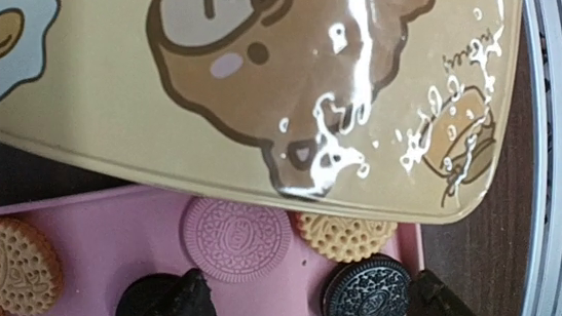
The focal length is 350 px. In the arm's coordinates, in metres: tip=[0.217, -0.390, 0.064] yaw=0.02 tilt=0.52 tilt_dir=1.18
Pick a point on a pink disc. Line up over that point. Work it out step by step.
Pink disc: at (236, 241)
Going straight down, the gripper lands at: (284, 240)
Error right in the picture ~ -0.021 m
Error up in the picture ~ 0.001 m
Picture right, in the arm's axes = (cos(yaw), sin(yaw)) = (cos(0.02), sin(0.02)) = (1.000, 0.020)
Picture up, in the arm's axes = (-sin(yaw), cos(yaw)) = (-0.020, 1.000)
Move = error right * picture right + error up * picture up = -0.021 * (1.000, 0.020) + 0.001 * (-0.020, 1.000) = (-0.021, 0.001) m
New position = tip + move = (0.217, -0.390) + (-0.021, 0.001) = (0.196, -0.389) m
Distance to move = sqrt((-0.021)**2 + 0.001**2) = 0.021 m
Lined up before moving (within 0.02 m)? 0.021 >= 0.02, so no
